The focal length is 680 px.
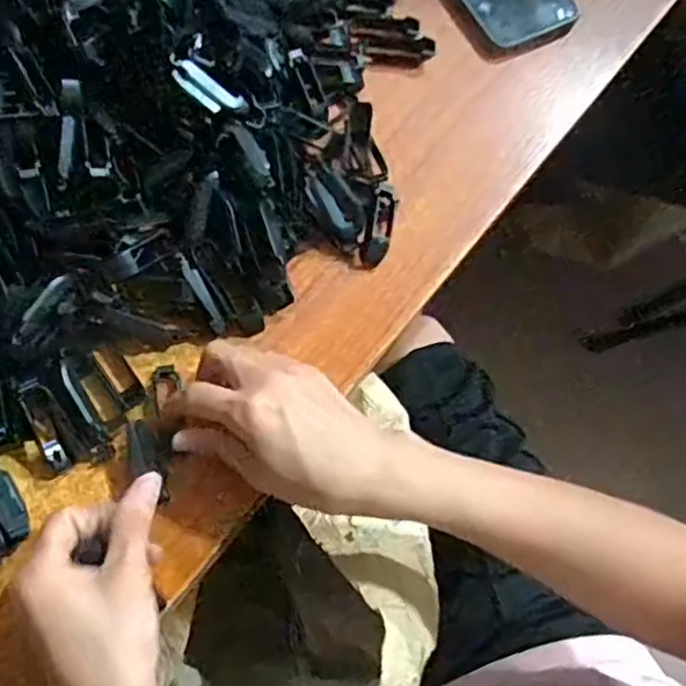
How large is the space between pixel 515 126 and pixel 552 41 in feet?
0.274

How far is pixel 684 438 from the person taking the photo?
110.0 centimetres

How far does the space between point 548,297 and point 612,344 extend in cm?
12.0

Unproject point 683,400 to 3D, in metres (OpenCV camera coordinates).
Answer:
(0.500, 0.084, 1.058)

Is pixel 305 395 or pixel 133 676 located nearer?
pixel 133 676

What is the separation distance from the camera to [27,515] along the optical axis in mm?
377

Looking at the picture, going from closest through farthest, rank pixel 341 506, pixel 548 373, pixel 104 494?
1. pixel 341 506
2. pixel 104 494
3. pixel 548 373

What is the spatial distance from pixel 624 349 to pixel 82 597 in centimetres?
96.1

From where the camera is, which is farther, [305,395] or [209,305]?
[209,305]

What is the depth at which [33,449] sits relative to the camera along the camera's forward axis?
15.33 inches

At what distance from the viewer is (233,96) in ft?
1.360

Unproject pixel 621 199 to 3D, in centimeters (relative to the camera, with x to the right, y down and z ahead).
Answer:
(35.9, -18.7, 91.5)

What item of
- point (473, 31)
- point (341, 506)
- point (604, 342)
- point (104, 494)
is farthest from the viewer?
point (604, 342)

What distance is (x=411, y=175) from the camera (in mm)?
480

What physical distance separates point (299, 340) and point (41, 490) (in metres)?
0.180

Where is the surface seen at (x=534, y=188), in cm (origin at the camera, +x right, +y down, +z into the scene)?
(28.3, -23.2, 103.9)

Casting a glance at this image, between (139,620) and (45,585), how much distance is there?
45 millimetres

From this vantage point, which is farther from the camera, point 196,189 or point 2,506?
point 196,189

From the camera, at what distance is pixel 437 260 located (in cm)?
45.9

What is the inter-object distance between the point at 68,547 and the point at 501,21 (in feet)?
1.526

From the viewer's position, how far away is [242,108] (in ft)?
1.372

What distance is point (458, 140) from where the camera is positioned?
493 millimetres

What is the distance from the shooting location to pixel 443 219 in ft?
1.536
